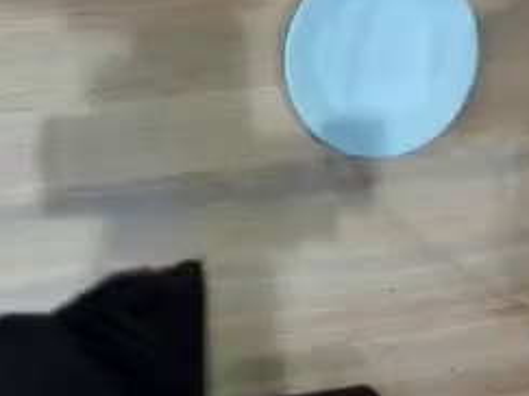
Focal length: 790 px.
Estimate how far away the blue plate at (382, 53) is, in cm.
46.8
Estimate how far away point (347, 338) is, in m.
0.503
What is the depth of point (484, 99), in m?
0.477
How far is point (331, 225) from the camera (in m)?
0.484
